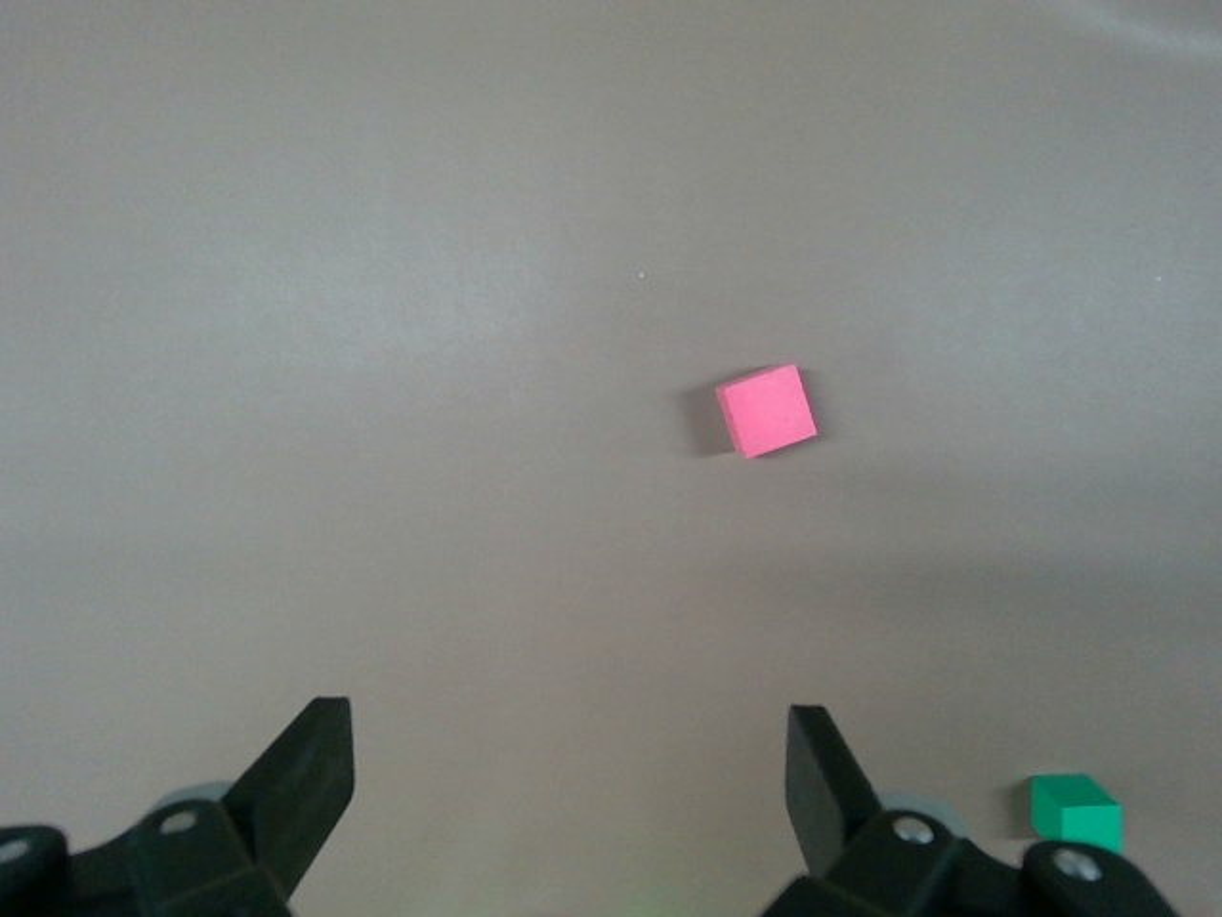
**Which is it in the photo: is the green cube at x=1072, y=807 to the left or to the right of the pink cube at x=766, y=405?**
Right.

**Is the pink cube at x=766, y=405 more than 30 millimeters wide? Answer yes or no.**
Yes.

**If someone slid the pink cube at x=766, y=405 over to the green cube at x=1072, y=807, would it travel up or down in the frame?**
Down.

